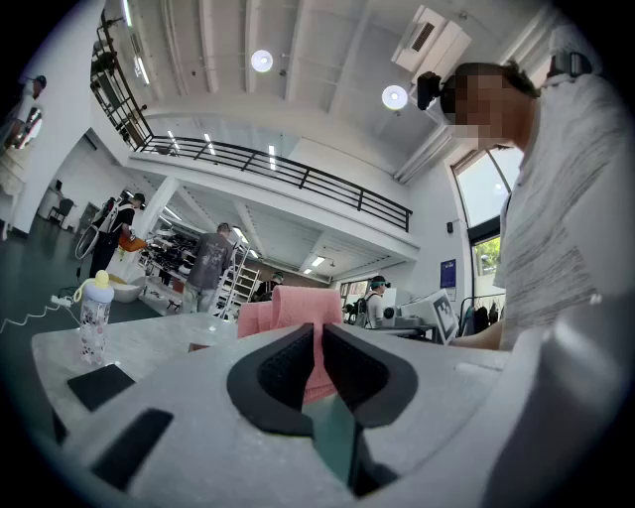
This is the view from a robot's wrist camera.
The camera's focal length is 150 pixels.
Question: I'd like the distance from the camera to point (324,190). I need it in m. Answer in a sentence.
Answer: From the lens, point (324,190) is about 2.937 metres away.

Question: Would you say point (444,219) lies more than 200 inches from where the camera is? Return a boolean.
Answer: false

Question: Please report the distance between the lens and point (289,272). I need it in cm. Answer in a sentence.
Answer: Point (289,272) lies at roughly 590.6 centimetres from the camera.

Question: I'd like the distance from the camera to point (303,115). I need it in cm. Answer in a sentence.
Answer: Point (303,115) appears at a camera distance of 292.0 centimetres.

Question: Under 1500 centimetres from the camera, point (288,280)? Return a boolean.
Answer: true

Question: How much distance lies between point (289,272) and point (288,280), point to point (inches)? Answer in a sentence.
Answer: Going straight from point (289,272) to point (288,280) covers 12.6 inches.

